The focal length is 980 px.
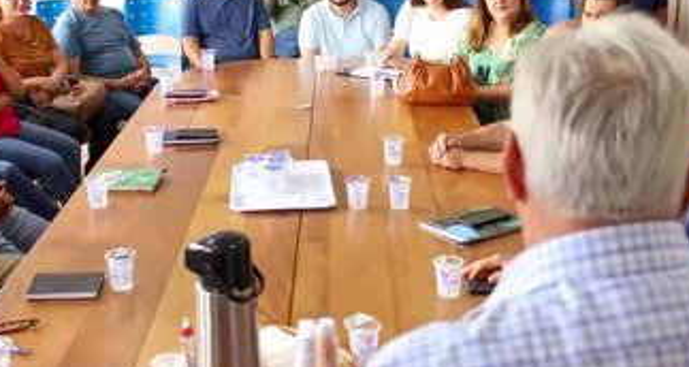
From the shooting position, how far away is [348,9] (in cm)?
490

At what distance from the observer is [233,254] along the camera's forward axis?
161 centimetres

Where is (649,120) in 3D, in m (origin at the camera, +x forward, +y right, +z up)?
(0.99, 0.31, 0.06)

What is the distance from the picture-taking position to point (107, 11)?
5046 millimetres

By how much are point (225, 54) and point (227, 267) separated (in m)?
3.67

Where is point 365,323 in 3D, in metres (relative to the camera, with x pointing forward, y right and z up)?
(1.92, 0.04, -0.27)

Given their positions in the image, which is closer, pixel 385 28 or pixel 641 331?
pixel 641 331

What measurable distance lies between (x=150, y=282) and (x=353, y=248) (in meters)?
0.48

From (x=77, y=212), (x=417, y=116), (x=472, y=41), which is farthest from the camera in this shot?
(x=472, y=41)

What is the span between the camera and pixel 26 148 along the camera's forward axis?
408cm

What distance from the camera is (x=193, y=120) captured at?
353 cm

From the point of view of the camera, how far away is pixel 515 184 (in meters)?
1.09

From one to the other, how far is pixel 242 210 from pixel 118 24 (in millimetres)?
2795

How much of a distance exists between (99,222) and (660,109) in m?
1.82

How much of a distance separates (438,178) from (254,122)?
2.88ft

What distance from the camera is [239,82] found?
13.6ft

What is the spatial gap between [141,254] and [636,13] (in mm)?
1524

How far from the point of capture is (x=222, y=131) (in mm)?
3378

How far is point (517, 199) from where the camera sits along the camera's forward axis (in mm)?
1089

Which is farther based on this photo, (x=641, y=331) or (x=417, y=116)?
(x=417, y=116)

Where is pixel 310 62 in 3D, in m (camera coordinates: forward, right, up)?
(4.52, -0.16, 0.56)

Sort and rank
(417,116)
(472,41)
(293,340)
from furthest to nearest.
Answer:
(472,41) > (417,116) > (293,340)

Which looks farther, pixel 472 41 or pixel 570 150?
pixel 472 41
